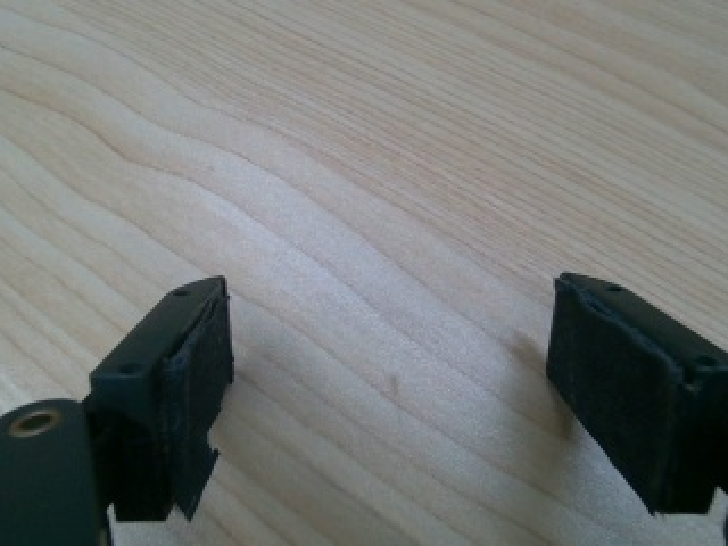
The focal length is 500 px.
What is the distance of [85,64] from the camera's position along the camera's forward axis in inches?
5.99

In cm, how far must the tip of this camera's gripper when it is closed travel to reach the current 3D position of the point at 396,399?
2.2

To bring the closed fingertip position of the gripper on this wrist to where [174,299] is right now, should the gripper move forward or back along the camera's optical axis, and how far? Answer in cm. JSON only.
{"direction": "back", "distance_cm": 3.1}

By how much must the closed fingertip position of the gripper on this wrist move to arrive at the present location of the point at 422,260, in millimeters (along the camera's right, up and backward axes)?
(8, 9, -7)

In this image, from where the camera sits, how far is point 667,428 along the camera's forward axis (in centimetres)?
6.2

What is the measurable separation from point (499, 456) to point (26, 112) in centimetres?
15.7

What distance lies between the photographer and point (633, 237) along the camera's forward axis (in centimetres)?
12.5

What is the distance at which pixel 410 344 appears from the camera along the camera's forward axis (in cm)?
10.9

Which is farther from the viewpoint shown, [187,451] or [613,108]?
[613,108]

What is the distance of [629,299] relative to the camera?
0.078 m

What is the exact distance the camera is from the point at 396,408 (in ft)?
0.334

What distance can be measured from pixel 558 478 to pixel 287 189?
9.0cm

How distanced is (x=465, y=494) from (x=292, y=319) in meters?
0.050

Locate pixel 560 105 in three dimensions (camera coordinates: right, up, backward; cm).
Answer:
(5.8, 5.0, -14.8)

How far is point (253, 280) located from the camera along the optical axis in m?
0.116

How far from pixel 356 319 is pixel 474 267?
0.104 feet

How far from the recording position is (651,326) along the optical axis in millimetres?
69

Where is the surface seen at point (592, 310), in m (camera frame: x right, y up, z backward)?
(0.035, -0.006, -0.078)

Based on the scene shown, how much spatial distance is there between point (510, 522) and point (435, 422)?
0.022 metres

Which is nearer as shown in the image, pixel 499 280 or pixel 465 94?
pixel 499 280

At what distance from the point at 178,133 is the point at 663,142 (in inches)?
5.40

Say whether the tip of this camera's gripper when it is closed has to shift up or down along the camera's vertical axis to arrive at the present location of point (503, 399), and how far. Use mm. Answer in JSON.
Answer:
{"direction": "down", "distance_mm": 20}

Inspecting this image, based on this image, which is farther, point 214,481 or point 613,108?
point 613,108

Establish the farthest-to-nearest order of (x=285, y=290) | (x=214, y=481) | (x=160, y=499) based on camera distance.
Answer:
(x=285, y=290) > (x=214, y=481) > (x=160, y=499)

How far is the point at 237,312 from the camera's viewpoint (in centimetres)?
11.1

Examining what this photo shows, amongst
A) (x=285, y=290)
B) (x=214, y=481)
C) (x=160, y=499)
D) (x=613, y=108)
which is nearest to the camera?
(x=160, y=499)

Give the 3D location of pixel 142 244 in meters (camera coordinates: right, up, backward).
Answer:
(-0.054, 0.007, -0.120)
